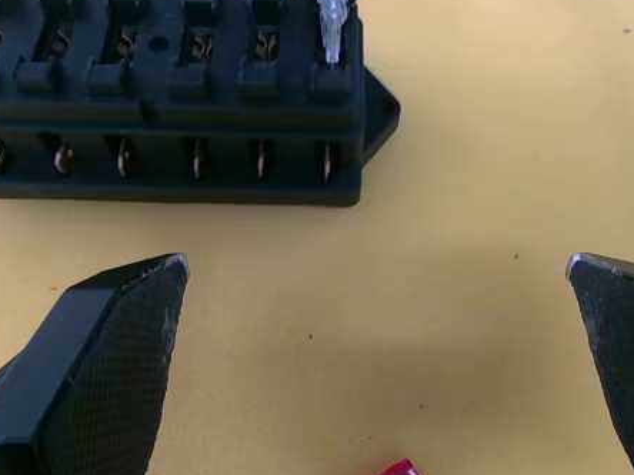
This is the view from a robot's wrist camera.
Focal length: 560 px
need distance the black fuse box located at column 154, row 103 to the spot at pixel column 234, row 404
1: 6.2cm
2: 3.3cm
1: 6.2cm
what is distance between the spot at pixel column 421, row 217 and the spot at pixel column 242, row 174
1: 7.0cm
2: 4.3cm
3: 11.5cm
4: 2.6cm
2: 4.3cm
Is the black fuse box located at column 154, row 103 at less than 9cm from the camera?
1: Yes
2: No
2: No
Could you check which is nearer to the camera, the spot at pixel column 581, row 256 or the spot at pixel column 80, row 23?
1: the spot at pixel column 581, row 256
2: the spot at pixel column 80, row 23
1: the spot at pixel column 581, row 256
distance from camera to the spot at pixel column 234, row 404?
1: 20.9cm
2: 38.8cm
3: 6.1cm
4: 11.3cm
4: 11.3cm
